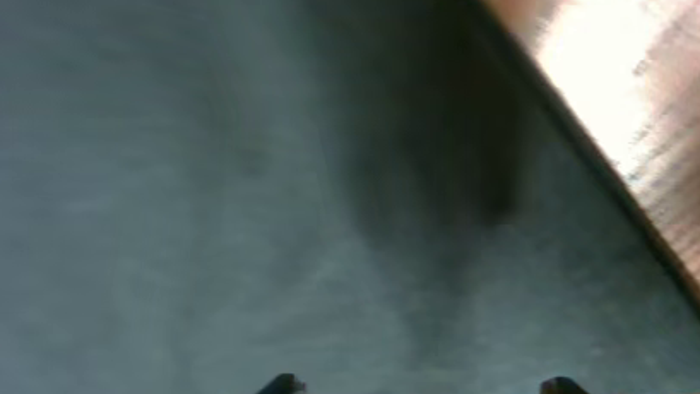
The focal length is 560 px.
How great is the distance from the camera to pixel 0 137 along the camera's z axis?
0.124m

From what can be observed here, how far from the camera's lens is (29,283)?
0.525ft

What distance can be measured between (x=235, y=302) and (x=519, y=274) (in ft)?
0.243

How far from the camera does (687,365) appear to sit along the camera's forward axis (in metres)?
0.136

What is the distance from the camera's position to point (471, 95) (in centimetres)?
9.6

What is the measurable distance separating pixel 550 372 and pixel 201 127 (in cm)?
11.1

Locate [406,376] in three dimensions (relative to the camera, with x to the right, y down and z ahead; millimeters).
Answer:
(17, 52, 161)

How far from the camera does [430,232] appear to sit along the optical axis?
0.120 metres

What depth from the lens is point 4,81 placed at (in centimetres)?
11.4

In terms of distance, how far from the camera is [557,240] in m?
0.115

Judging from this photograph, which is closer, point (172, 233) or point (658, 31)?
point (658, 31)

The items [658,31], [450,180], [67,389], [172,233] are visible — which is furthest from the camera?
[67,389]

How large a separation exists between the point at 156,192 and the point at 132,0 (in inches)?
1.74

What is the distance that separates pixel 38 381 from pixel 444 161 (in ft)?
0.555

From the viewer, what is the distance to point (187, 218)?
13.1 cm

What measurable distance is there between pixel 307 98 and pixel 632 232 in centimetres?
7.1

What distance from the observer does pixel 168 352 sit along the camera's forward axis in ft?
0.570

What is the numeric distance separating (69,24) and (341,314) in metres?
0.088

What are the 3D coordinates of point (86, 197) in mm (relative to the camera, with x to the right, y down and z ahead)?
(-58, 0, 133)

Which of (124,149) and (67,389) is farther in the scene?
(67,389)

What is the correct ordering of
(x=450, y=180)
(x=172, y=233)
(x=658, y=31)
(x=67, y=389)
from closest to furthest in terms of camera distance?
1. (x=658, y=31)
2. (x=450, y=180)
3. (x=172, y=233)
4. (x=67, y=389)

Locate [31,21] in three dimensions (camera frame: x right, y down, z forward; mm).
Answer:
(-55, -30, 104)
